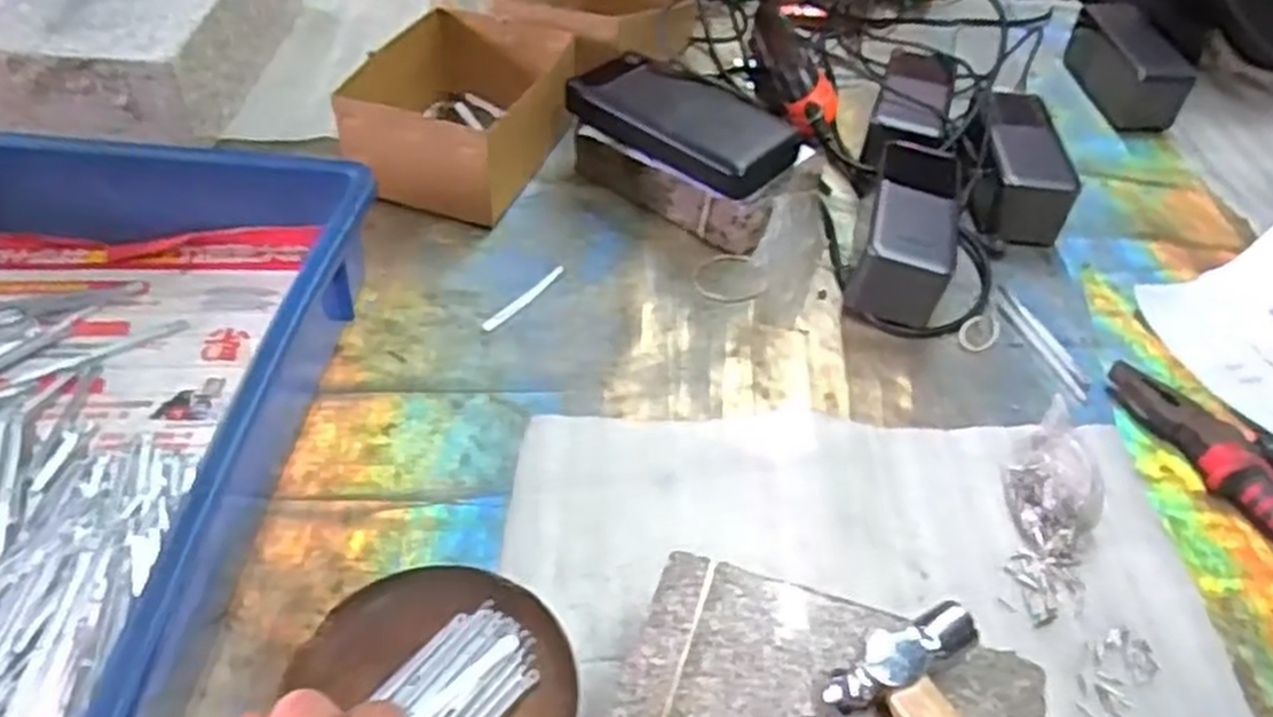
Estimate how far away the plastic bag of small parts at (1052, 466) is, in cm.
46.0
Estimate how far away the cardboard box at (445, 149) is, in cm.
63.1
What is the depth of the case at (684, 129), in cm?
60.8
